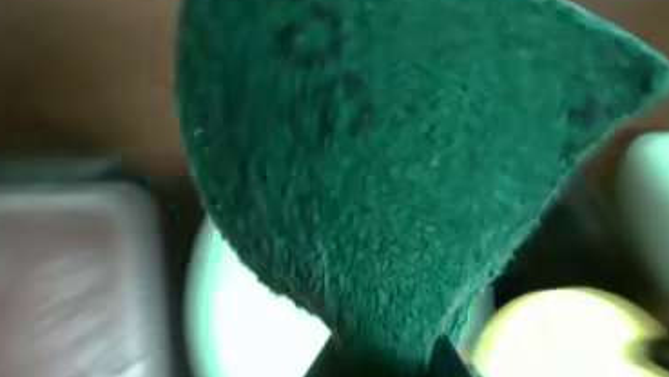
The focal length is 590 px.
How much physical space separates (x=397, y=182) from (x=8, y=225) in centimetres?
24.4

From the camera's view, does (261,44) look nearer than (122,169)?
Yes

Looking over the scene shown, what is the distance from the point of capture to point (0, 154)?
0.954 ft

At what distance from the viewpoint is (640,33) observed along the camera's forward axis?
26.92 inches

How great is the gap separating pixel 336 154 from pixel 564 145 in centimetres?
3.4

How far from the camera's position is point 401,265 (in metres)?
0.08

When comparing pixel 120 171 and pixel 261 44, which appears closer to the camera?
pixel 261 44

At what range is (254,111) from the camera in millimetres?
89

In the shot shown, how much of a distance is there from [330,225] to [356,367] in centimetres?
2.0

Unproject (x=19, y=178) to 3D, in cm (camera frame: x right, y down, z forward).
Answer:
(-14.3, -0.5, 28.0)

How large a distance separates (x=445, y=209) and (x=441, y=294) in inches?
0.48

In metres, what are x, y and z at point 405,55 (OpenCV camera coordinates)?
(0.010, -0.019, 0.084)

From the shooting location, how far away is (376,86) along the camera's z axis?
0.275 feet

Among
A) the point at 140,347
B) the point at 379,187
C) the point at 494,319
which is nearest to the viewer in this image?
the point at 379,187

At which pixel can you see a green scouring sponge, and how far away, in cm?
(383, 154), 8.4 cm

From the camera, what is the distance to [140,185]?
307 mm

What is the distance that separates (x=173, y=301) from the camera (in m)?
0.30

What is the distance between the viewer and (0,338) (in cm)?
26.0
